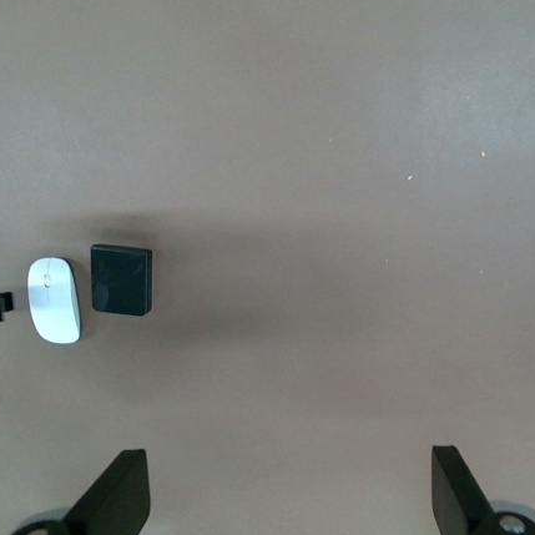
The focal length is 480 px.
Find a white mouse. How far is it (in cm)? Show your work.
Location: (51, 282)
Edge pixels: (47, 258), (59, 343)
Span in pixels = √((59 - 47)² + (343 - 258)²) = 86 px
True span ≈ 11.0 cm
Depth = focal length · true span / span in pixels = 480 · 11.0 / 86 = 61.4 cm
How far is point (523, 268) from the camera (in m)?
0.553
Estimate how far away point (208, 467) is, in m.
0.656
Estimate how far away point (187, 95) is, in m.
0.543
